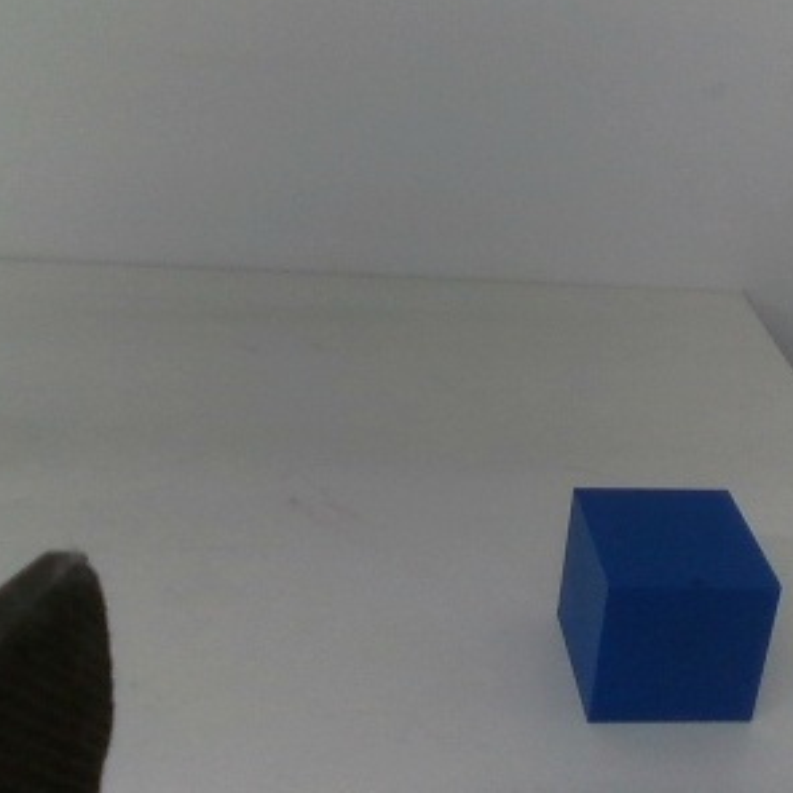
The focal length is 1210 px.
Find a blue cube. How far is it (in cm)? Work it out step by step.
Pixel: (665, 601)
Edges: (669, 488), (669, 722)
Size in pixels = 722 − 488 = 234 px
True size ≈ 6.8 cm
Distance from the camera = focal length × true size ÷ size in pixels = 1210 × 6.8 ÷ 234 = 35.2 cm
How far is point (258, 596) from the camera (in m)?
0.404
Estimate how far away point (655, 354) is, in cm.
58.8
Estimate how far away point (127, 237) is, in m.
0.648
